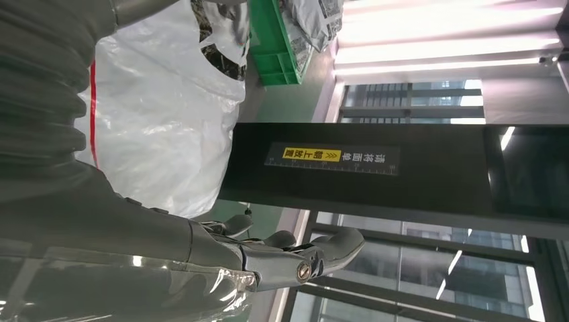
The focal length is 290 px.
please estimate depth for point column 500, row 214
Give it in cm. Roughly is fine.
31

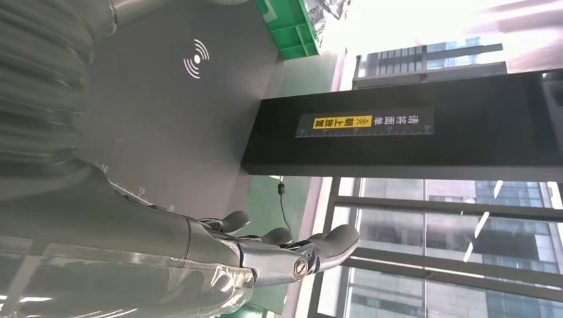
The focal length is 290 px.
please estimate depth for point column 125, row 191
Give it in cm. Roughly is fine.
29

